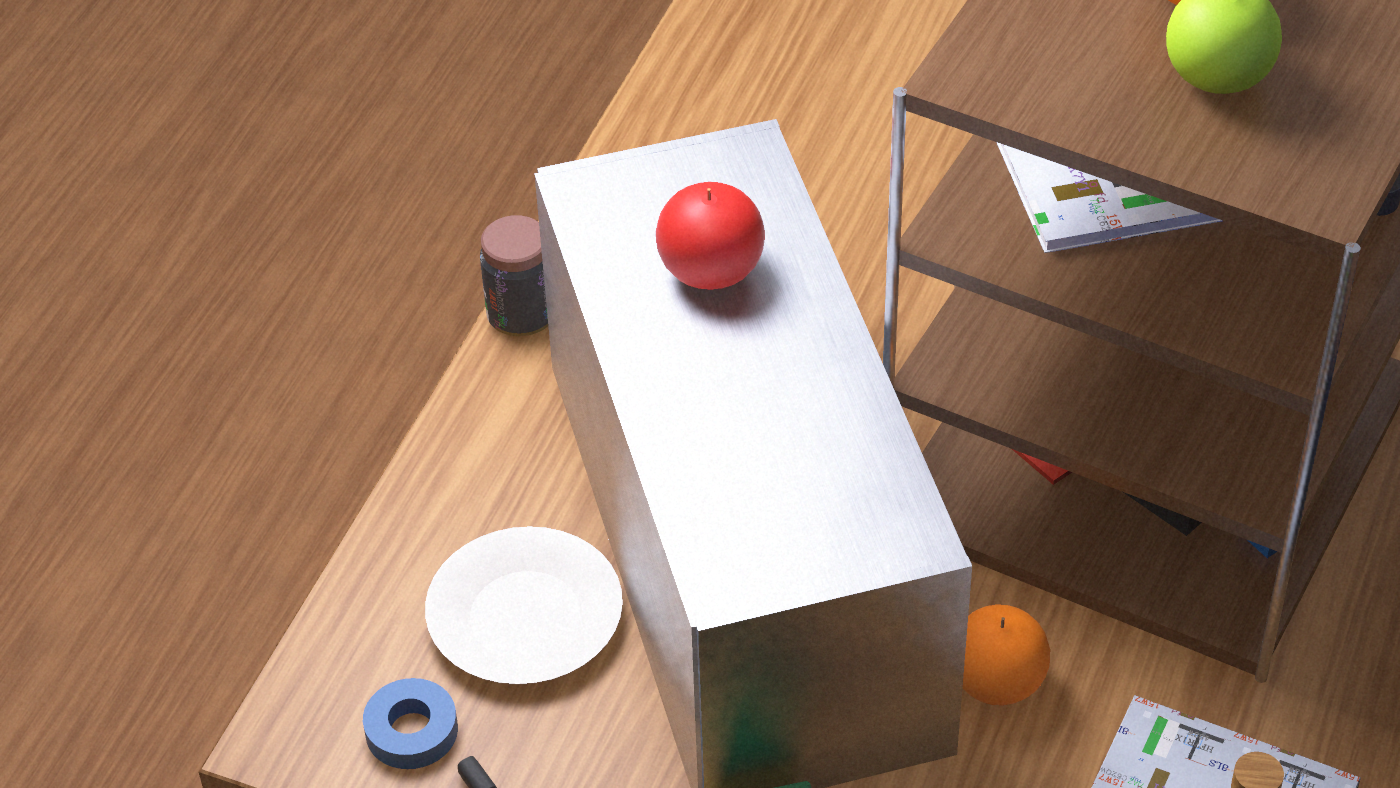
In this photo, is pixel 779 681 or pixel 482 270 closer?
pixel 779 681

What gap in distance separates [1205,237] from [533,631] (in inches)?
23.43

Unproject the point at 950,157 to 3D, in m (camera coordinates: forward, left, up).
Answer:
(2.518, -0.225, 0.212)

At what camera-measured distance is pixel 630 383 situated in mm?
2041

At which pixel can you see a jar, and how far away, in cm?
(514, 276), 232.5 cm

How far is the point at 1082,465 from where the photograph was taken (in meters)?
2.064

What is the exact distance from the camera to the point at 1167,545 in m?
2.198

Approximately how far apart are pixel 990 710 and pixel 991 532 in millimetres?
161

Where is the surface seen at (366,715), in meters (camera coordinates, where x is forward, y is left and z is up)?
(2.102, 0.250, -0.241)

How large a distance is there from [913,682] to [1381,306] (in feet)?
1.596

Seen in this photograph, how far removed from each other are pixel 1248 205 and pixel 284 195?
1.791 m

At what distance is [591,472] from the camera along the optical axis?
2249 mm

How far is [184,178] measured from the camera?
3.406 metres

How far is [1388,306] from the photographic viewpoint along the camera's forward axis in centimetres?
215.9

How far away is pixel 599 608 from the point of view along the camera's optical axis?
7.131 ft

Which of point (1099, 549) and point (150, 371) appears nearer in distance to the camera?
point (1099, 549)

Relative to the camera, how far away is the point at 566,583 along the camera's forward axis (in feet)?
7.218

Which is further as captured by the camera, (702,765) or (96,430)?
(96,430)
